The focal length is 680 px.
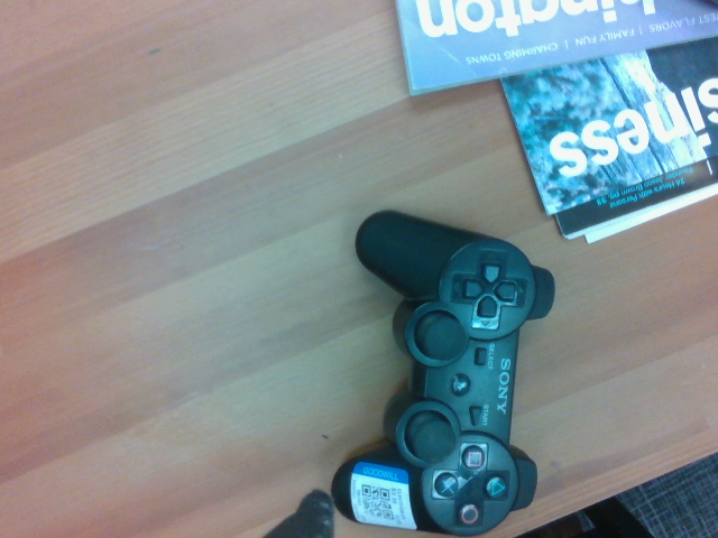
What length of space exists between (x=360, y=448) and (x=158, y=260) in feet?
0.483

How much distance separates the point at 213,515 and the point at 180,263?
13.5 centimetres

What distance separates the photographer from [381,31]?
1.171ft

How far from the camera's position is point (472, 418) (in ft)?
1.038

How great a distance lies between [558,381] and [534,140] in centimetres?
13.2

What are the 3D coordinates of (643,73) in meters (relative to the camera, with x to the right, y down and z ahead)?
(0.148, -0.100, 0.361)

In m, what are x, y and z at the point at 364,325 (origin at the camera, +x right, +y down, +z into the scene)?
(0.002, 0.034, 0.365)

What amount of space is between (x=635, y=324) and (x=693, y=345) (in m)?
0.035

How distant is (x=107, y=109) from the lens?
0.351m

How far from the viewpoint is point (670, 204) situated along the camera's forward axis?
1.206ft

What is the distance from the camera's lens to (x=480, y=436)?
1.030 feet

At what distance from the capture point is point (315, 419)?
0.365 meters

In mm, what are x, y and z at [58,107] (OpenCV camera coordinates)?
(-154, -79, 350)

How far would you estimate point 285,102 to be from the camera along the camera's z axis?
355mm

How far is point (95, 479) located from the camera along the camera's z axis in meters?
0.360

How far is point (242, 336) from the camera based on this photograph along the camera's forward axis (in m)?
0.361

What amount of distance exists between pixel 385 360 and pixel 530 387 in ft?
0.268

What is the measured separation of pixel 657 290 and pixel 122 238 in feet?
0.945
